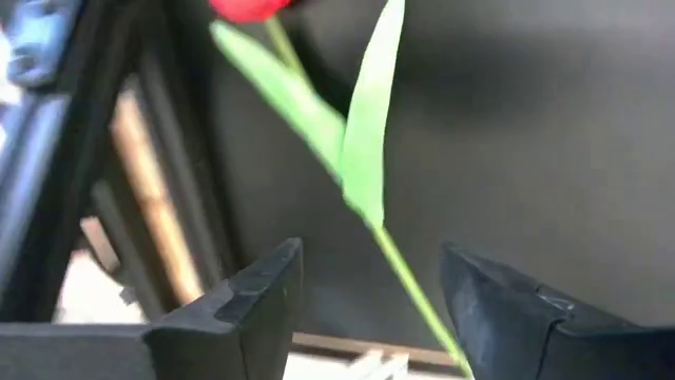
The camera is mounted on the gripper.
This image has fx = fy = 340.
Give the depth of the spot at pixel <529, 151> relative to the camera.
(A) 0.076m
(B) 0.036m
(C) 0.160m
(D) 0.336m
C

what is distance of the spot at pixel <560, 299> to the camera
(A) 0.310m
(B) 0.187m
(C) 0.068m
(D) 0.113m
C

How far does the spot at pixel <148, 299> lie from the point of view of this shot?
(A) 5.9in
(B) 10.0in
B

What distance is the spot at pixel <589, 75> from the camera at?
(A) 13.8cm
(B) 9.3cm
A

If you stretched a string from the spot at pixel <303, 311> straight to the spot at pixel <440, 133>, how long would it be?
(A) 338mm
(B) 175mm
B

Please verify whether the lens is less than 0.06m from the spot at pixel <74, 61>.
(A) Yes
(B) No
B

